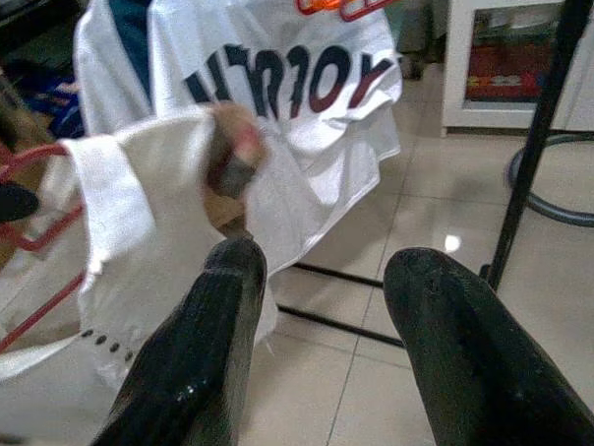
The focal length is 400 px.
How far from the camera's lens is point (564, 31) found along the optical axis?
1.348 feet

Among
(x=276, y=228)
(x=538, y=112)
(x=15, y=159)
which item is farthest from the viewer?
(x=276, y=228)

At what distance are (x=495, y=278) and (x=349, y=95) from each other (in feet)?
1.329

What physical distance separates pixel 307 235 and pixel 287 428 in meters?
0.403

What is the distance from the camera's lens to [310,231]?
726 mm

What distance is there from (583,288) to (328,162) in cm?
64.2

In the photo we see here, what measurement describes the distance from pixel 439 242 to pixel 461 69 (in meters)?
0.488

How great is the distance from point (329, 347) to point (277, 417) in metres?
0.184

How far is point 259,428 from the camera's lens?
81.3cm

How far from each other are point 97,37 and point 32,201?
12.37 inches

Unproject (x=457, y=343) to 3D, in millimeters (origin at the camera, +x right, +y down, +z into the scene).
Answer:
(27, 20, 67)

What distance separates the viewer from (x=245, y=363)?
76 millimetres

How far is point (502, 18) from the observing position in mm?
1001

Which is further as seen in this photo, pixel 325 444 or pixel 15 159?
pixel 325 444

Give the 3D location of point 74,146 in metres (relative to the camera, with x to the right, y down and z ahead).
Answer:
(-0.150, -0.052, 0.267)

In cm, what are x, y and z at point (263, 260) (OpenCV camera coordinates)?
(-0.9, 0.9, 10.0)

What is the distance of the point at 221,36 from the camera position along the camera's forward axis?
46.2 centimetres

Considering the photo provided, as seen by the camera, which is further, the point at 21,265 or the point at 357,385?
the point at 357,385

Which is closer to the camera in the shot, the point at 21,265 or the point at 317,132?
the point at 21,265

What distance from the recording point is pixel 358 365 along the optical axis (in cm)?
85.4

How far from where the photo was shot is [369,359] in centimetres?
85.7

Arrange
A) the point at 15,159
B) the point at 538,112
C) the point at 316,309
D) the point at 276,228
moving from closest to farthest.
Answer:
the point at 15,159 < the point at 538,112 < the point at 276,228 < the point at 316,309

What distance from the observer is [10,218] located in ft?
0.837
